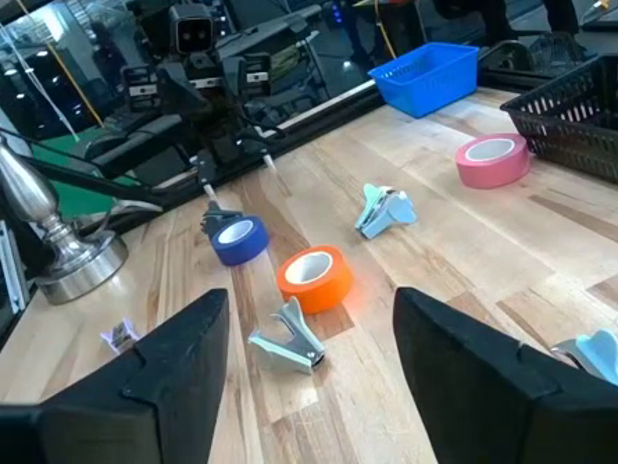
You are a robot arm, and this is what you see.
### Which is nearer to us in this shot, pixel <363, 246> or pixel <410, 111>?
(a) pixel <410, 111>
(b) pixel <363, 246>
b

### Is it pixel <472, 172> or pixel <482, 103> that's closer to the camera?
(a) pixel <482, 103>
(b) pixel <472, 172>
b

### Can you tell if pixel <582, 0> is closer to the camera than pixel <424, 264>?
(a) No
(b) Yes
a

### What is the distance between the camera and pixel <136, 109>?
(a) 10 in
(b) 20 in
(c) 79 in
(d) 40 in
b

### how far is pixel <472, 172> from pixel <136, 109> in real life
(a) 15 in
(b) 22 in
a

